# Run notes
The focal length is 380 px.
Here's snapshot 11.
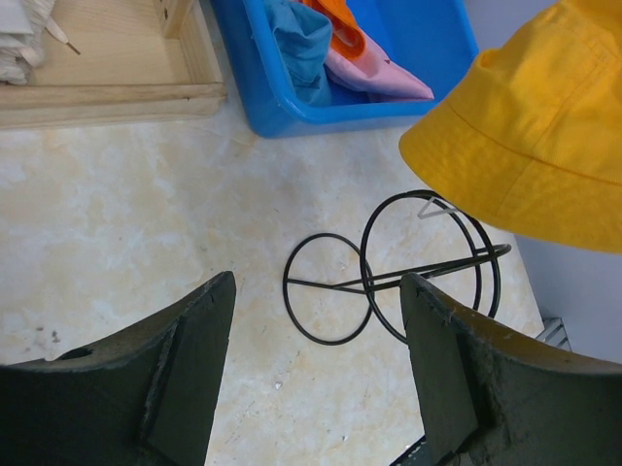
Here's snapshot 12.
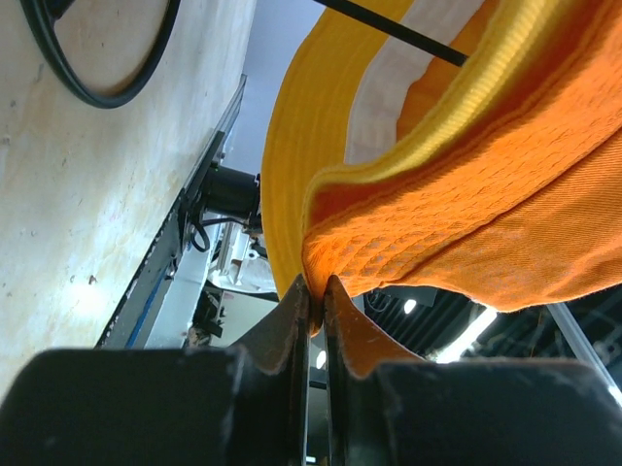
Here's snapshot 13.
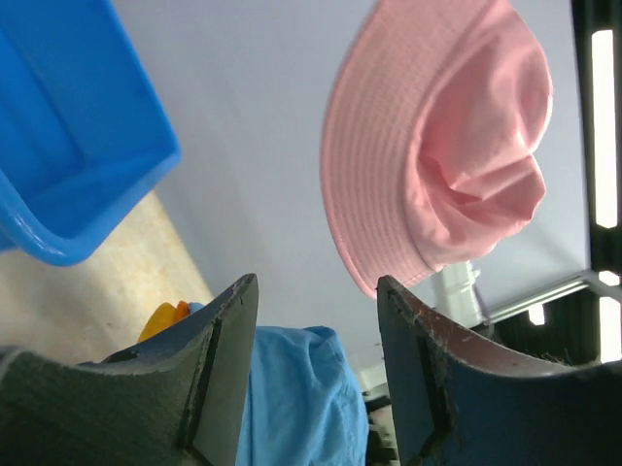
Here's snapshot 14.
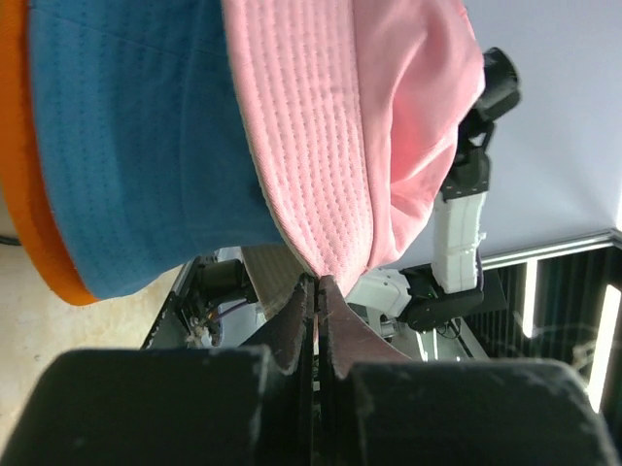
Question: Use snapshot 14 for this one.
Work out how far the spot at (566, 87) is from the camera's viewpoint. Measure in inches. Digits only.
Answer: 31.0

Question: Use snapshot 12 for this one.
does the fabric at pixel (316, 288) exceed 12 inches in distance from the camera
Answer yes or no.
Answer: no

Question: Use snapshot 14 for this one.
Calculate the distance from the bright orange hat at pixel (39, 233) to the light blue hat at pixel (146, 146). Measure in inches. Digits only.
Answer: 2.2

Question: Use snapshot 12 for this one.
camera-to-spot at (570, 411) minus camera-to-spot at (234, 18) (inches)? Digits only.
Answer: -15.6

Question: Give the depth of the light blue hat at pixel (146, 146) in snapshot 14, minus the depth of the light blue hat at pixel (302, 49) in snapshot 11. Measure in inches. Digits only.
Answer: -10.7

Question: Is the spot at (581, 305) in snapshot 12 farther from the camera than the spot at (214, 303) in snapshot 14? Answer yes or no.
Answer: yes

